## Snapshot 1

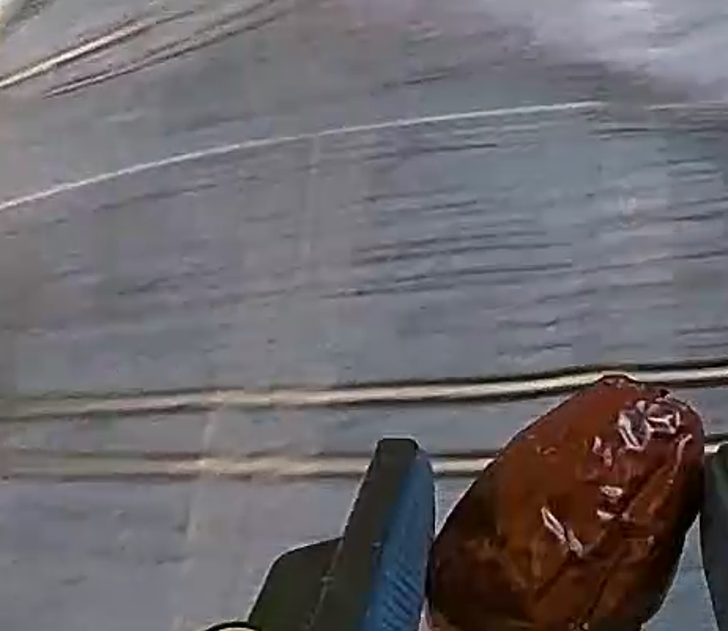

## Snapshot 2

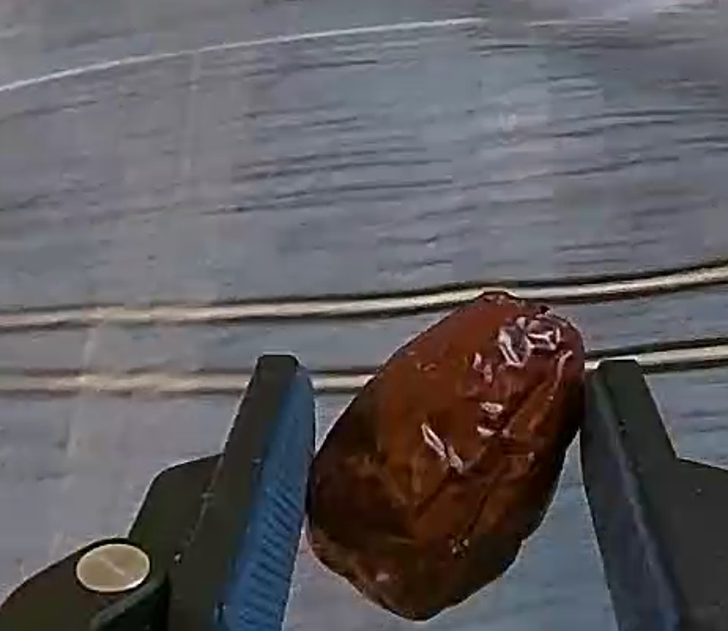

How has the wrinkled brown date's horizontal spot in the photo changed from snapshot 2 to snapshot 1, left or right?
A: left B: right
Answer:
B
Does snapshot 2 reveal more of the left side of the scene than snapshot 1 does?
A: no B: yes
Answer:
A
